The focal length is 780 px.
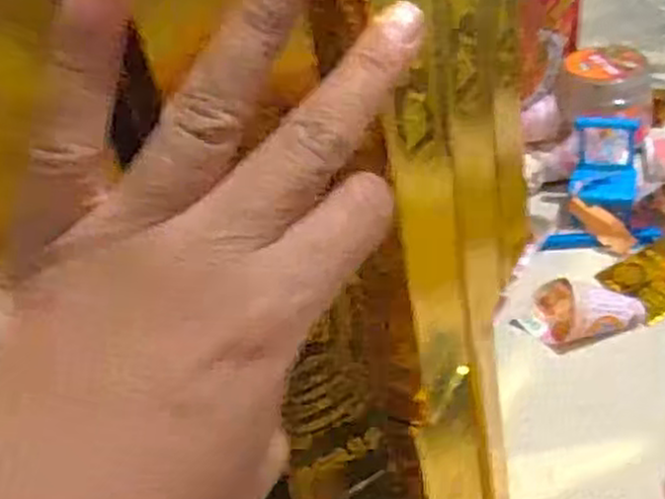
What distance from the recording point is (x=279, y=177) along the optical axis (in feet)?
0.66

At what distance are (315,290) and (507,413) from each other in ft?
1.53

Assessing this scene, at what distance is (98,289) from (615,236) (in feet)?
2.06

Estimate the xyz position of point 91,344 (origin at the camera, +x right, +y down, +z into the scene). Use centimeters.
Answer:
(-5.4, 2.1, 18.9)

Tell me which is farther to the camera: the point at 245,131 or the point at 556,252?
the point at 556,252

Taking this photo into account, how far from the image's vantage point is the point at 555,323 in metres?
0.67

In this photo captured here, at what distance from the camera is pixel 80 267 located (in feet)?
0.64

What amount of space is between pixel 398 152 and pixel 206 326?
0.322 ft

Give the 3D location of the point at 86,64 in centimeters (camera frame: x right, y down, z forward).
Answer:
(-5.4, -4.1, 18.2)

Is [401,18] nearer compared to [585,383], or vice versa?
[401,18]

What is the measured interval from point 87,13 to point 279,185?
0.188 feet

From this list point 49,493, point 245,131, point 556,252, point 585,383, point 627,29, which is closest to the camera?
point 49,493

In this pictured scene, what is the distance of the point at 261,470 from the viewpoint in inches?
8.04

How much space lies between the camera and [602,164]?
2.613 ft

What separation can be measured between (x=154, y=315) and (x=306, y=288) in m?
0.04

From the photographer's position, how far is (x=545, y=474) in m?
0.56

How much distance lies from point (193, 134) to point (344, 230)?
0.149ft

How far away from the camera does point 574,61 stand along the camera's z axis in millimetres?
857

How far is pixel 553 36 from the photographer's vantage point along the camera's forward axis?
867 mm

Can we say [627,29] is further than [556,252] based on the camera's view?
Yes

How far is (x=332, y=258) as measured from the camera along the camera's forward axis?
20.6 cm

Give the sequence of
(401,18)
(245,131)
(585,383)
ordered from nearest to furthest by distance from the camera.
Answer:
1. (245,131)
2. (401,18)
3. (585,383)

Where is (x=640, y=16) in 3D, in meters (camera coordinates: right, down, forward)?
(0.432, -0.329, 1.039)
